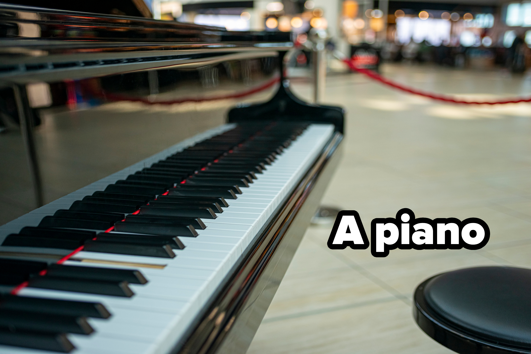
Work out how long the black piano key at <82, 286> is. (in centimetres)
8.5 centimetres, roughly.

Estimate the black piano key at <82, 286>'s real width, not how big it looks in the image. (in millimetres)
That'd be about 10 millimetres.

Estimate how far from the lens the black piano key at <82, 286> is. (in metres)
Approximately 0.584 metres.

